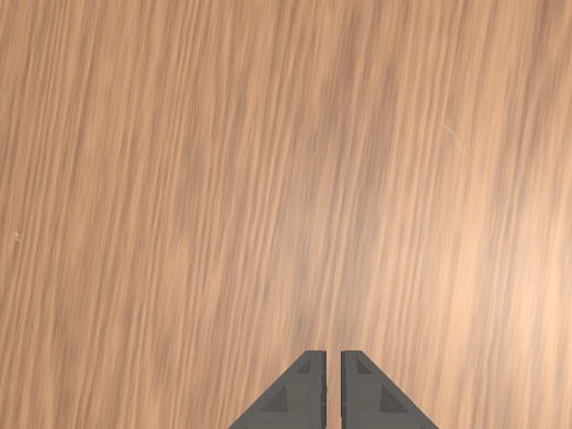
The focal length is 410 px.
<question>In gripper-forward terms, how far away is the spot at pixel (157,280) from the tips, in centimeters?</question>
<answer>3.5 centimeters in the pointing direction.</answer>
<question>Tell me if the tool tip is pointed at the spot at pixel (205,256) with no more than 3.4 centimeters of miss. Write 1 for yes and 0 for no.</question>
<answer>0</answer>
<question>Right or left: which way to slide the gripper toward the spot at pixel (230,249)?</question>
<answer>My answer: left.</answer>
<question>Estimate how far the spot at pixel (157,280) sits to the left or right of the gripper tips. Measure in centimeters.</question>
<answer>From here, 6.4 centimeters left.</answer>
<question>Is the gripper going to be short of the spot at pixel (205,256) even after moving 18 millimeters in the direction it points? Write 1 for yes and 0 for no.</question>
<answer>1</answer>
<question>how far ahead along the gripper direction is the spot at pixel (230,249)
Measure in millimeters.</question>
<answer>37 millimeters more.</answer>
